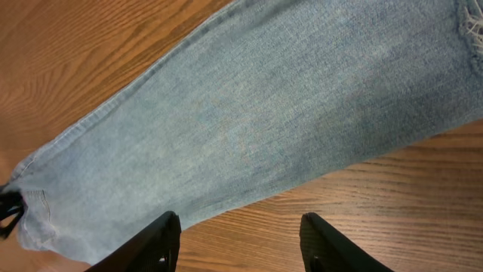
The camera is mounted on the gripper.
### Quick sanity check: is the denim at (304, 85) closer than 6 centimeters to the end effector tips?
Nope.

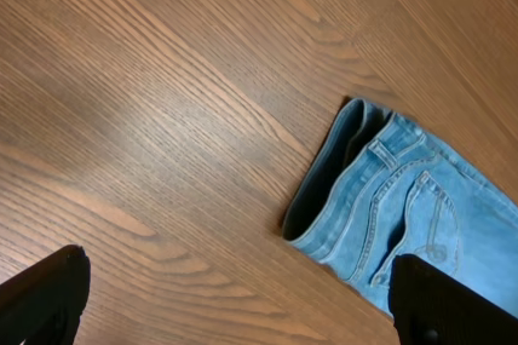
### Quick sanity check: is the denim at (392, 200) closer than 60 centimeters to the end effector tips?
Yep.

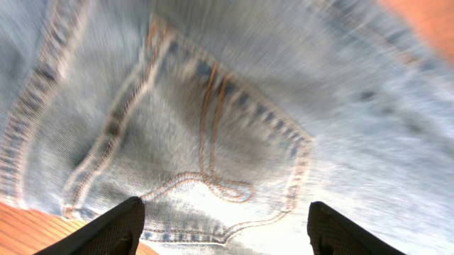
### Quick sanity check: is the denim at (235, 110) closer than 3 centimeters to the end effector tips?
Nope.

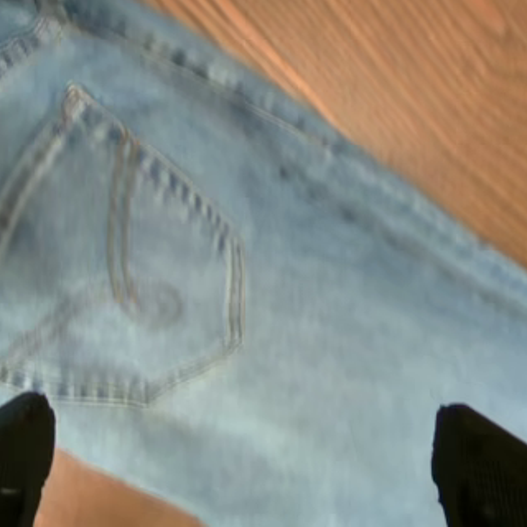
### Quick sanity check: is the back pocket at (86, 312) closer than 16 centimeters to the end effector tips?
Nope.

